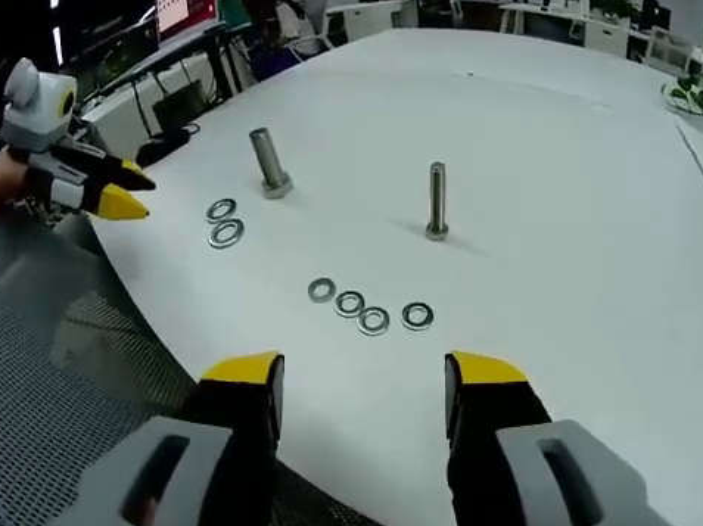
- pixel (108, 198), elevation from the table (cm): 8.2
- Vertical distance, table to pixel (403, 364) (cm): 0.0
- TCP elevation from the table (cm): 4.5
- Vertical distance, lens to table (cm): 17.2
